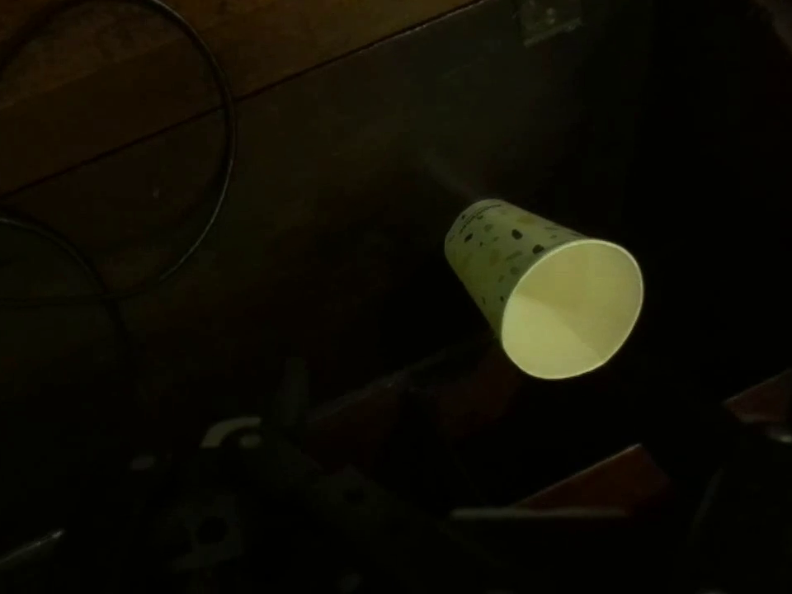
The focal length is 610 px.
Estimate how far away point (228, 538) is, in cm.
11.5
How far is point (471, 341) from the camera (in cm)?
45.0
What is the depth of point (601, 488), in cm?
36.1
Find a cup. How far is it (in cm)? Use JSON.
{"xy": [553, 281], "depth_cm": 37.2}
